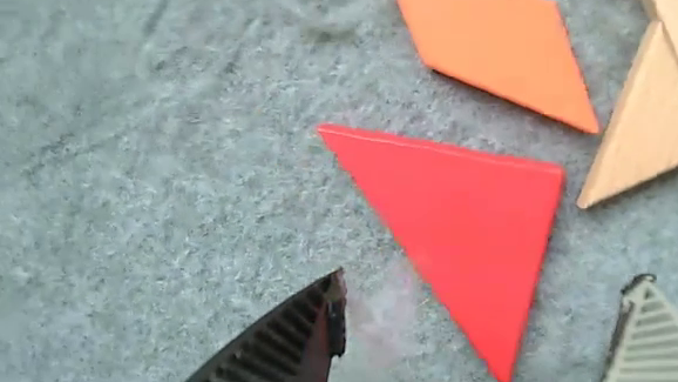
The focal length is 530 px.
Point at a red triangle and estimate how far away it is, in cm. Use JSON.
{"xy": [470, 214], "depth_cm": 14.7}
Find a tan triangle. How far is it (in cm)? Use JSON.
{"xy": [655, 132], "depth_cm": 13.3}
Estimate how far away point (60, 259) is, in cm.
18.4
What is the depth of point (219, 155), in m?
0.163
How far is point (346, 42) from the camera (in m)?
0.148
